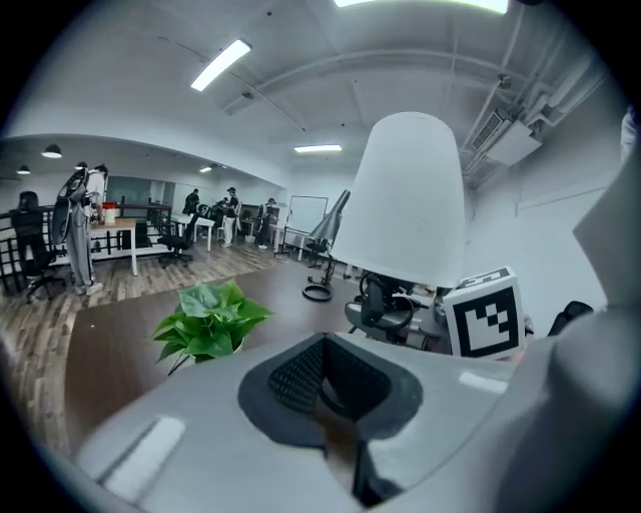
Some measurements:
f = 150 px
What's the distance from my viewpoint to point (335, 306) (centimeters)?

~61.8 cm

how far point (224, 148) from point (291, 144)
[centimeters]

~179.4 cm

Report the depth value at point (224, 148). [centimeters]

~274.2 cm

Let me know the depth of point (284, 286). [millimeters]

~712 mm

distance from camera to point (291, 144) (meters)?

~3.617 m

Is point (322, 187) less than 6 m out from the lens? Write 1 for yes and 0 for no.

1

